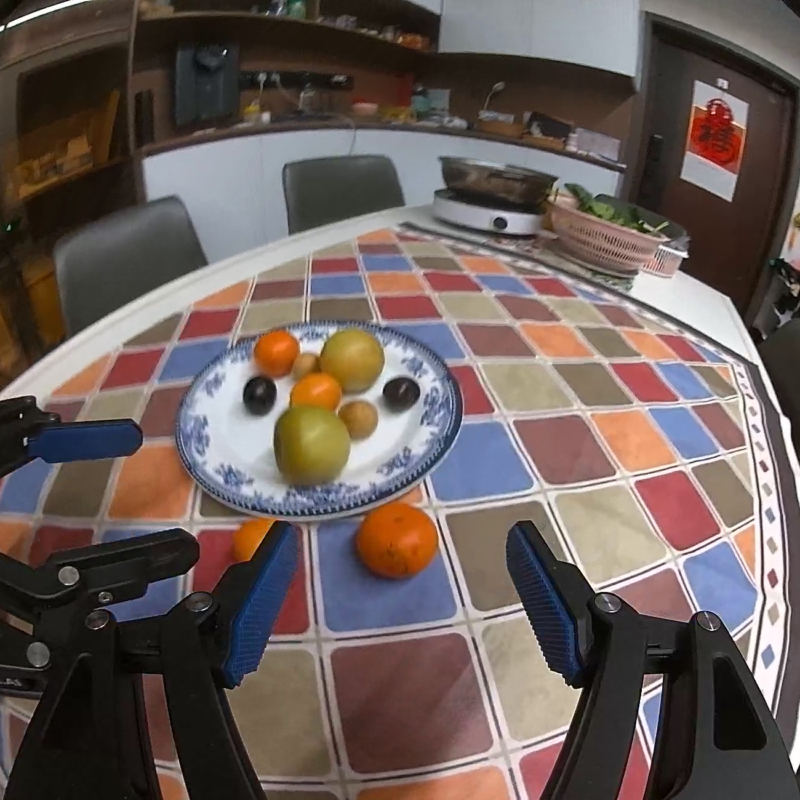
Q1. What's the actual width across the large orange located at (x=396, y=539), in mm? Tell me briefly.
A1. Close to 41 mm.

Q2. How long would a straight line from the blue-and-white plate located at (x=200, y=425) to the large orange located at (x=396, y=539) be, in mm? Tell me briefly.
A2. Close to 173 mm.

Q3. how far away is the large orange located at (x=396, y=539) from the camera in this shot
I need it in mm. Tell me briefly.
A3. Its depth is about 176 mm.

